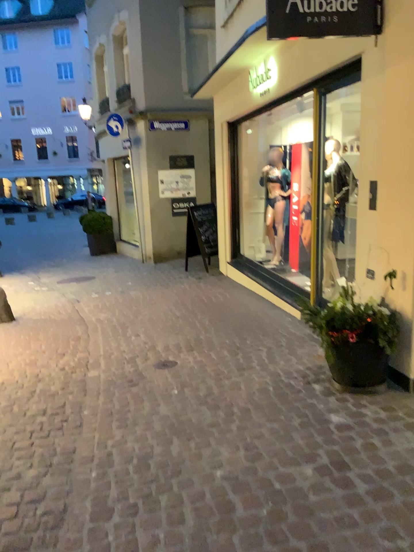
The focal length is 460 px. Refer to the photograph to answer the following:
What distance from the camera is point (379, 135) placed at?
118 inches

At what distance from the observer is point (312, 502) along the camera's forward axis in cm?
196

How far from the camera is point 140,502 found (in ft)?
6.68

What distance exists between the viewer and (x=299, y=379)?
327 cm

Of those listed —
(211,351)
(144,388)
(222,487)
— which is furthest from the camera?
(211,351)

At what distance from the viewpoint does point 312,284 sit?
15.2ft

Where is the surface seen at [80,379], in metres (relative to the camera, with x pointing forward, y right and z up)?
(3.55, -0.98, -0.85)

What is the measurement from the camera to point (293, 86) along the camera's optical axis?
448 cm

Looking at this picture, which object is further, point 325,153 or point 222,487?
point 325,153

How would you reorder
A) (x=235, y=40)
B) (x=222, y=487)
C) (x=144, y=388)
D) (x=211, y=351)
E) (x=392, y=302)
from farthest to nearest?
(x=235, y=40)
(x=211, y=351)
(x=144, y=388)
(x=392, y=302)
(x=222, y=487)

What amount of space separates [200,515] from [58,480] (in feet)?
2.53

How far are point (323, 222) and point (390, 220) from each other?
4.46 feet

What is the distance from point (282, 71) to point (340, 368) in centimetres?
299

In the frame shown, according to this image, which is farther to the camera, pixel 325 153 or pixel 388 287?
pixel 325 153

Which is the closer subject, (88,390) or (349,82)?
(88,390)

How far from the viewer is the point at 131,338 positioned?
4.55 m

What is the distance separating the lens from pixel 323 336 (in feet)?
10.3

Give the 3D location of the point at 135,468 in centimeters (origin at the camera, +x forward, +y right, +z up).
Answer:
(232, -36, -100)

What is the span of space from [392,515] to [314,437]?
645 millimetres

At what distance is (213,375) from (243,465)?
1228 mm

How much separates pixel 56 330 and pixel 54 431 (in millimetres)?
2323

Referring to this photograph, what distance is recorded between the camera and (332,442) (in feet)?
7.92

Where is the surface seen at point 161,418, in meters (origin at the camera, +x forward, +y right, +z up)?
(2.84, -0.28, -0.92)
